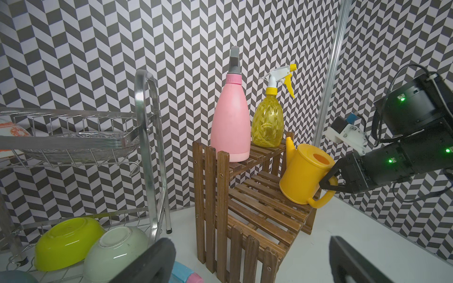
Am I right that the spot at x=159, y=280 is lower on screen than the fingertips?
yes
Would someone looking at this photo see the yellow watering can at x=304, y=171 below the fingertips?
no
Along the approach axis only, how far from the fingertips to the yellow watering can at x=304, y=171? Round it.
about 24 centimeters
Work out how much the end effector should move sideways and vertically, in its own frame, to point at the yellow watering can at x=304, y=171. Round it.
right: 15 centimeters, then down: 12 centimeters
